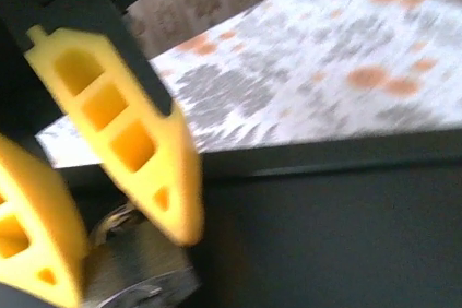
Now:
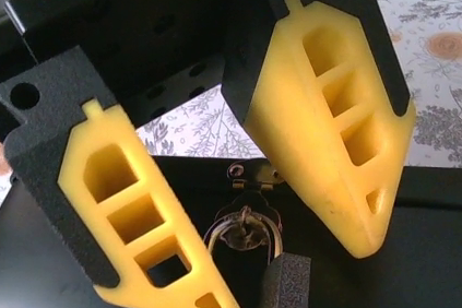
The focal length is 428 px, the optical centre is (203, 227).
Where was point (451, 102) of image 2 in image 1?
[378, 122]
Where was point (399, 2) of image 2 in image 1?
[318, 49]
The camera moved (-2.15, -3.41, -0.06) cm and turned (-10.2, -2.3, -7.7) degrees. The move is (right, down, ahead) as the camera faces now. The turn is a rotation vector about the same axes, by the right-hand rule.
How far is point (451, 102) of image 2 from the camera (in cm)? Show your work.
Match in image 1: (378, 122)
Lens distortion: small
With the camera's turn undone = (378, 122) rotated by (10.2, 2.3, 7.7) degrees = (428, 62)
Shift in y = 62 − 102 = -40 px
Pixels from centre = 62 − 227 = -165 px
Depth = (focal length × move down − pixels from centre × move ahead) / shift = (428 × (-3.41) − (-165) × (-0.06)) / (-40) = (-1459.48 − 9.9) / (-40) = -1469.38 / (-40) = 36.7 cm
